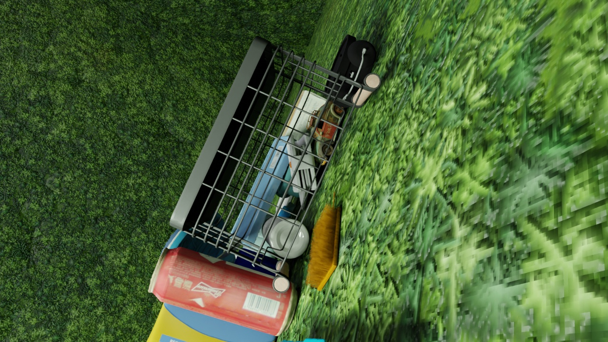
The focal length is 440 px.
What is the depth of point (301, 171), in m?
0.67
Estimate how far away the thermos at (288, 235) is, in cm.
68.3
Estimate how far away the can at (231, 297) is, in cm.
52.7
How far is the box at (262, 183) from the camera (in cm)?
79.3
